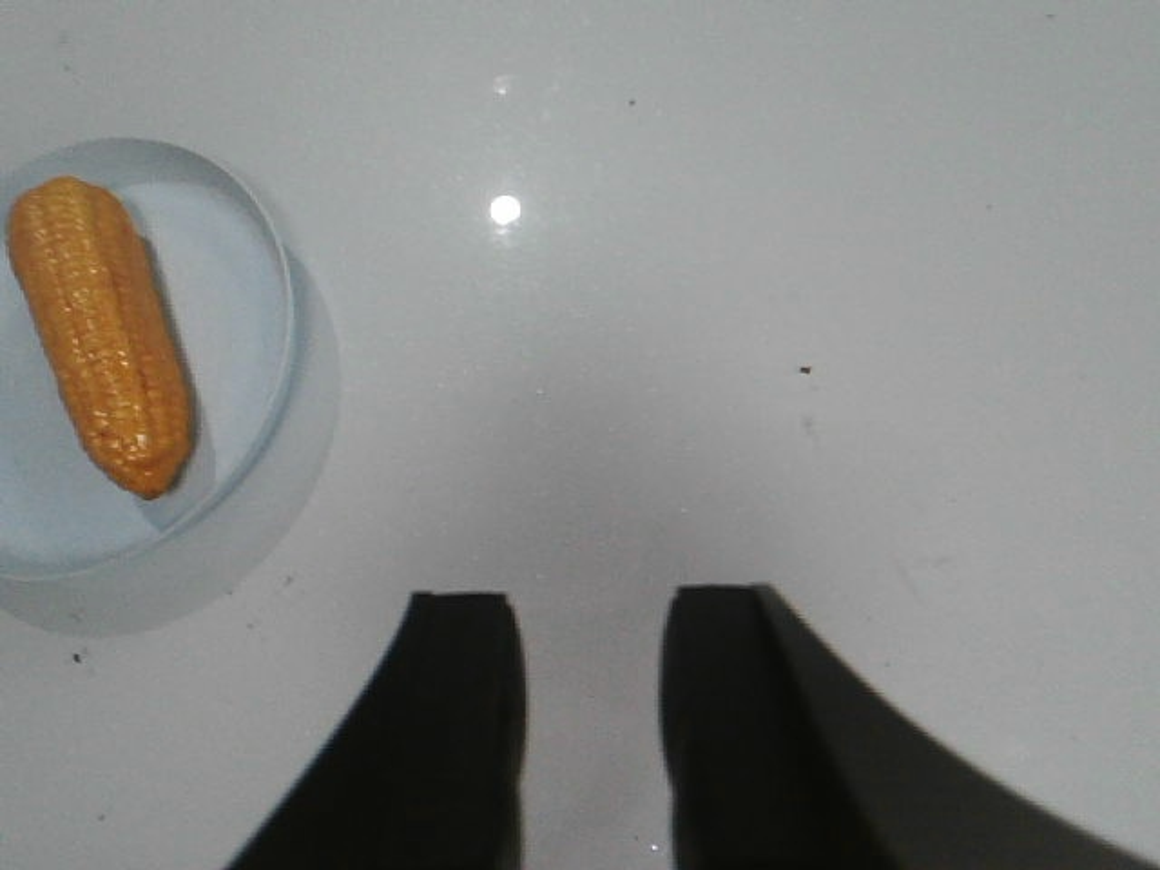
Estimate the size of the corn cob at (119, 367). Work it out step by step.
Real size ≈ 13.4 cm
Edge pixels: (50, 180), (164, 489)
Size in pixels = √((164 − 50)² + (489 − 180)²) = 329 px
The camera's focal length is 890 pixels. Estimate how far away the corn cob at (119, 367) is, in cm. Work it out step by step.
Depth = focal length × real size / size in pixels = 890 × 13.4 / 329 = 36.2 cm
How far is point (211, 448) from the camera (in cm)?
35.8
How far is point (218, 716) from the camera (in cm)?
32.8
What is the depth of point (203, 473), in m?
0.36
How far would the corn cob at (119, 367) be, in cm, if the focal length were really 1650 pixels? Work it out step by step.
Depth = focal length × real size / size in pixels = 1650 × 13.4 / 329 = 67.2 cm
